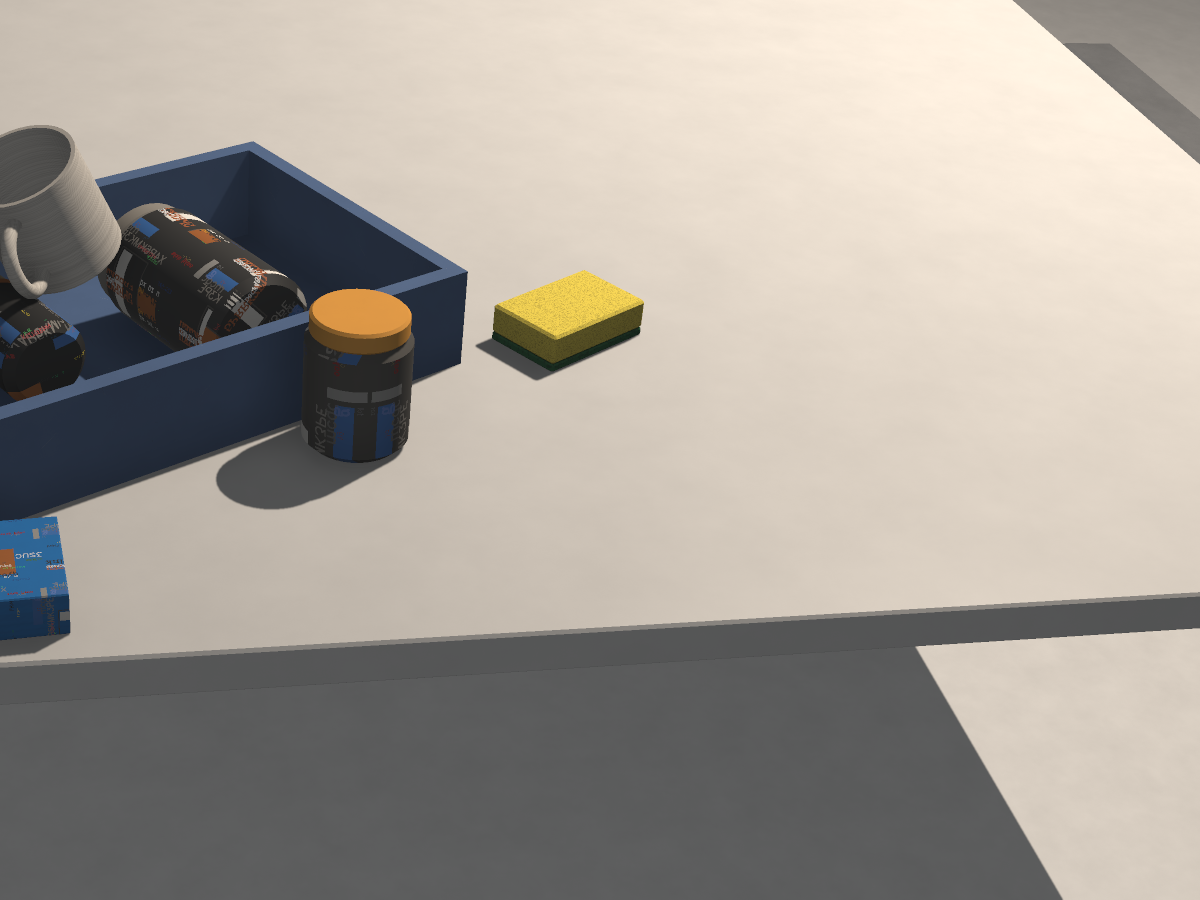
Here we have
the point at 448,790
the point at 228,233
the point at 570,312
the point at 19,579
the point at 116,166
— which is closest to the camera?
the point at 19,579

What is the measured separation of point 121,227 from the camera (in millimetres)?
1397

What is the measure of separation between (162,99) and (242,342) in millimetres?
588

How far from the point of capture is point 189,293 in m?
1.336

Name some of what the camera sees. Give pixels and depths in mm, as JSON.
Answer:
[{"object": "sponge", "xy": [567, 320], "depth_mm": 1453}]

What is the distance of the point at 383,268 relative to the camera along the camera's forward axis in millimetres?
1454

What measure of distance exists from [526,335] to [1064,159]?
2.283 ft

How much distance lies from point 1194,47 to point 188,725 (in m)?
3.244

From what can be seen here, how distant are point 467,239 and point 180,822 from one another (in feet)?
2.675

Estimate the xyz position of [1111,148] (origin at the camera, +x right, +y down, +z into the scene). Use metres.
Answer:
(0.498, -0.293, 1.933)

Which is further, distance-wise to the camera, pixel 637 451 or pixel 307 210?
pixel 307 210

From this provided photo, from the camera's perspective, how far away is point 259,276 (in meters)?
1.334

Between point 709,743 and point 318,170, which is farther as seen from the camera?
point 709,743

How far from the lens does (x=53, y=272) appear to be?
134.0cm

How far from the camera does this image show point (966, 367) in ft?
4.981

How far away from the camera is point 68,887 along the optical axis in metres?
2.003

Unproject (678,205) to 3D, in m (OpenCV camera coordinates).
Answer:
(0.068, -0.211, 1.714)

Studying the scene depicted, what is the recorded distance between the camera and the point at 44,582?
1.123m
